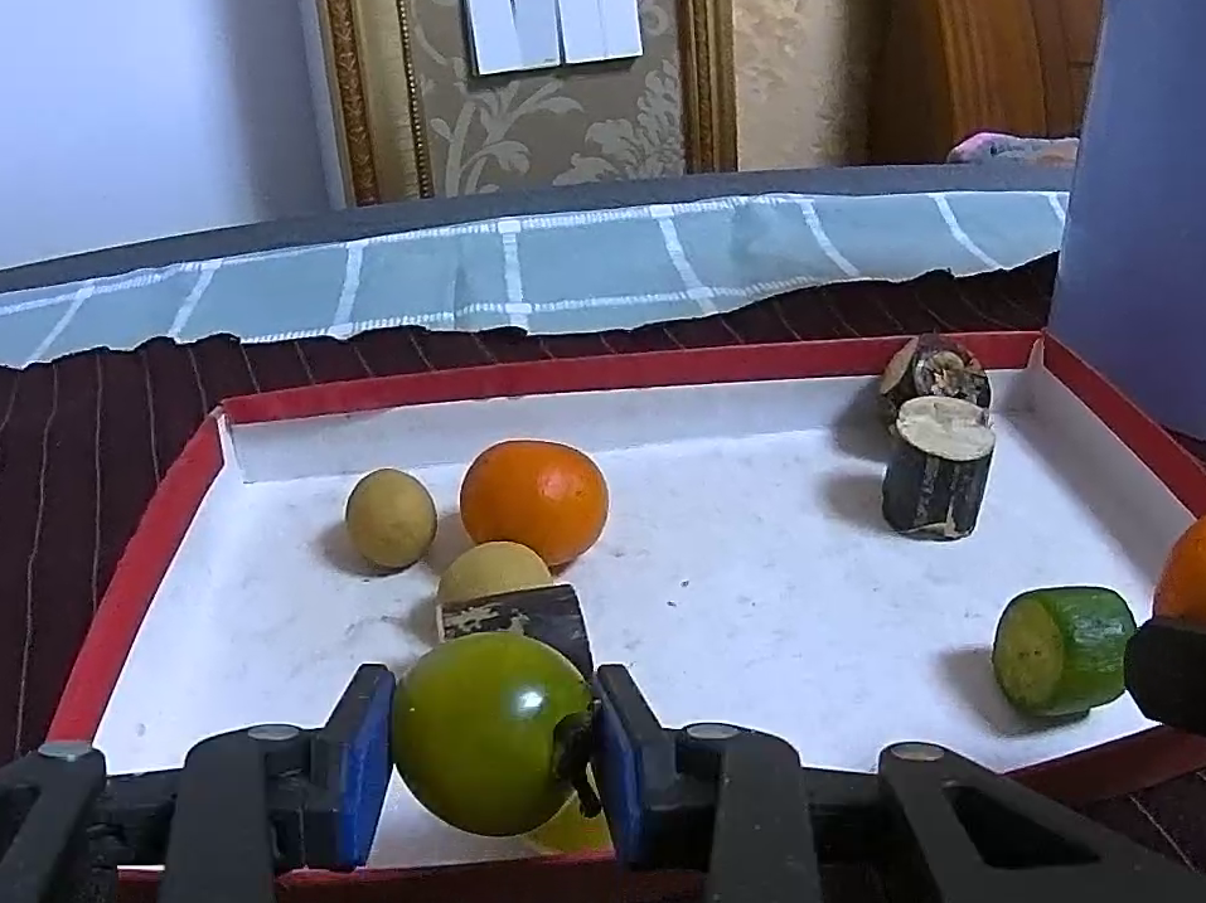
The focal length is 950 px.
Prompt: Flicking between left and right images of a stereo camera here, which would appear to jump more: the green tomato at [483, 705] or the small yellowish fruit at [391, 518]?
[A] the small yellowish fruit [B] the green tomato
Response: [B]

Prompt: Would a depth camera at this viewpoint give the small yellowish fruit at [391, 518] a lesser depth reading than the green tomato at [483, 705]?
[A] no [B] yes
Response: [A]

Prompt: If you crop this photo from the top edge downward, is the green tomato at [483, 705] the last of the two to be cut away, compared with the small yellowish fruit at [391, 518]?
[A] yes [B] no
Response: [A]

